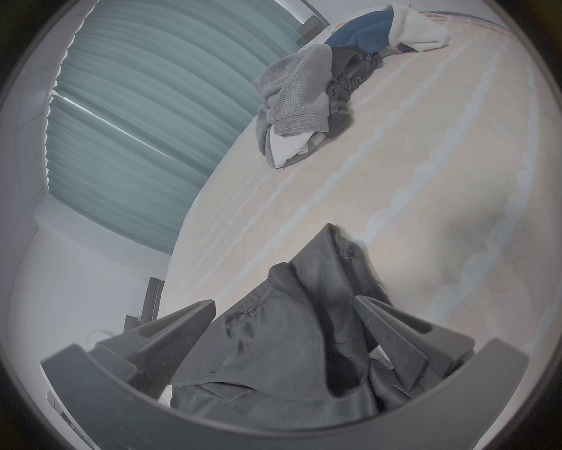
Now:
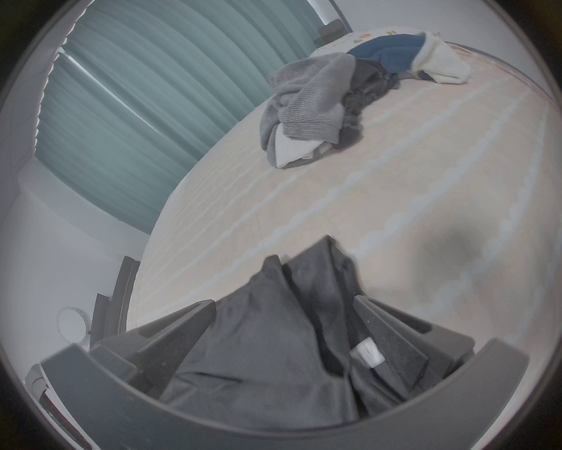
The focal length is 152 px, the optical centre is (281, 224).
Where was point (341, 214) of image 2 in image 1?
[342, 200]
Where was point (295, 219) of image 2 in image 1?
[298, 214]
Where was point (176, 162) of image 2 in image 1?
[189, 182]
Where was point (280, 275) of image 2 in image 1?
[286, 274]
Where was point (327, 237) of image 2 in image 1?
[328, 226]
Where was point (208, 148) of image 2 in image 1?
[217, 163]
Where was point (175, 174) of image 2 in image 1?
[188, 193]
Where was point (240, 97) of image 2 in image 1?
[238, 110]
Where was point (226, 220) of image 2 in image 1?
[236, 227]
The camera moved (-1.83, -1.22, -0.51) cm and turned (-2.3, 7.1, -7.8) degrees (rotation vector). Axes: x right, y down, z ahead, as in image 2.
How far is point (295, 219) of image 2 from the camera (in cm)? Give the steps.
Same point in image 1: (298, 214)
Lens distortion: small
Corrected for the turn = (298, 214) rotated by (2.3, -7.1, 7.8) degrees = (281, 209)
Parallax in x = 281 - 295 = -14 px
Pixels from centre = 281 - 281 = 0 px
Depth = (focal length * move right - pixels from centre * move ahead) / parallax = (152 * (-1.83) - 0 * (-0.51)) / (-14) = (-278.16 - 0) / (-14) = -278.16 / (-14) = 19.9 cm
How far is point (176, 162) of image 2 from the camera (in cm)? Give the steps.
Same point in image 1: (189, 182)
Lens distortion: too large to triangulate
Estimated depth: about 126.3 cm
